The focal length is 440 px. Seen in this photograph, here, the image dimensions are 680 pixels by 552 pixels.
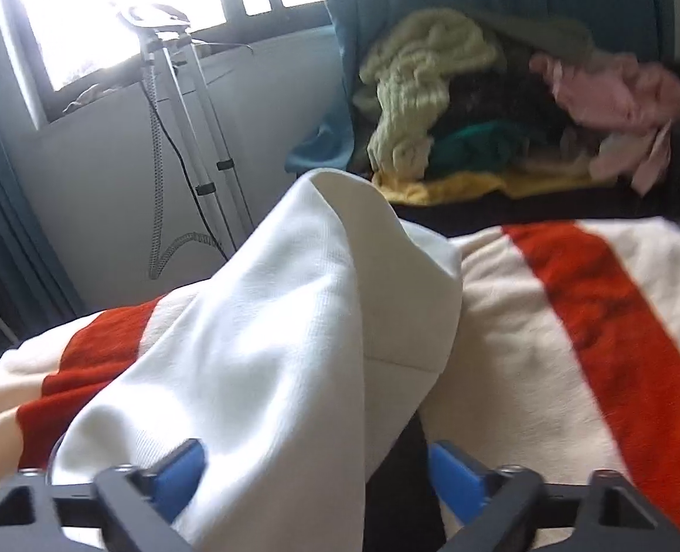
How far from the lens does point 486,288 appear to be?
31.9 centimetres

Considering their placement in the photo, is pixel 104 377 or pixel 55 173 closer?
pixel 104 377

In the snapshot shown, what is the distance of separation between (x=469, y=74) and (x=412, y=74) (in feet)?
0.47

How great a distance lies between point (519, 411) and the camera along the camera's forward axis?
237mm

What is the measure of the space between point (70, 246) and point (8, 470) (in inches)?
59.33

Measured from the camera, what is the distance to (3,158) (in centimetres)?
122.8

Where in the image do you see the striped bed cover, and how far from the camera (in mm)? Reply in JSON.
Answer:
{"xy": [608, 344], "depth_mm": 257}

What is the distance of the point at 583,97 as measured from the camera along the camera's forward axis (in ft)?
2.93

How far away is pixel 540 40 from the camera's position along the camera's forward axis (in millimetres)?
1015

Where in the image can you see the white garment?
[279, 332]

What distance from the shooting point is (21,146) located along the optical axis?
126.8 cm

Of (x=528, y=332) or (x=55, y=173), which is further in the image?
(x=55, y=173)

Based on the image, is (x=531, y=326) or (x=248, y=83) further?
(x=248, y=83)

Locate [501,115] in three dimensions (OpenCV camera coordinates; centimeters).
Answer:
(38.0, -39.1, 94.5)

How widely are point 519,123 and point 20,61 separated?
168.0 cm

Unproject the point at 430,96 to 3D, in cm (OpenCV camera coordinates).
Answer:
(21.4, -43.1, 96.7)

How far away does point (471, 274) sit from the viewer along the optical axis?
33.4 centimetres

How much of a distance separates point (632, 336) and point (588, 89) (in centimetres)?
91.7

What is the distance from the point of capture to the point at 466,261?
0.34 m
